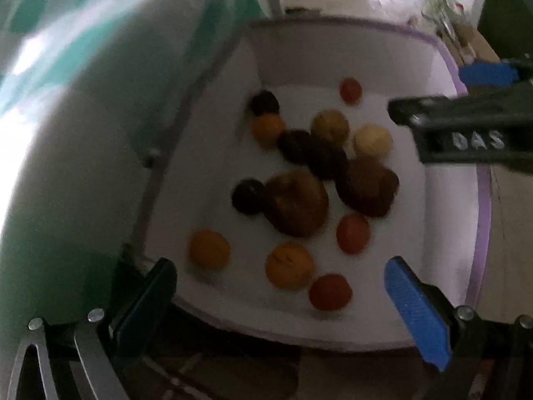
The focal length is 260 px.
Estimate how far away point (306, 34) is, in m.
0.284
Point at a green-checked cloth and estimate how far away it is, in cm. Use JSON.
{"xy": [76, 124], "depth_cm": 7.1}
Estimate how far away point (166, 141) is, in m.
0.203
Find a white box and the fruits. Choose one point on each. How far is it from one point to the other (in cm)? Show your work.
White box: at (369, 50), depth ≈ 27.8 cm
Fruits: at (299, 203), depth ≈ 22.6 cm
Difference in the image plane ≈ 21.4 cm
Depth difference = 27.8 - 22.6 = 5.2 cm
Straight-line distance = √(difference in the image plane² + depth difference²) = √(21.4² + 5.2²) = 22.0 cm
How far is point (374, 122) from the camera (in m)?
0.314
